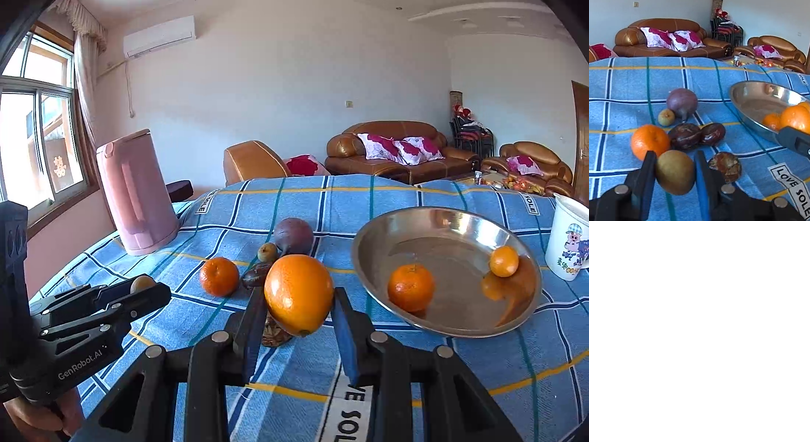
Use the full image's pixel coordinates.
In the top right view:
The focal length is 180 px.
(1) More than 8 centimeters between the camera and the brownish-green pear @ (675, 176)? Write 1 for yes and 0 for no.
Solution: 1
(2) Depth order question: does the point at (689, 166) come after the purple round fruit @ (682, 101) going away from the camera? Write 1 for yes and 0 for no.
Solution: 0
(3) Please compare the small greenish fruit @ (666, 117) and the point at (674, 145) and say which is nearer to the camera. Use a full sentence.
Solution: For the small greenish fruit @ (666, 117) versus the point at (674, 145), closer to the camera is the point at (674, 145).
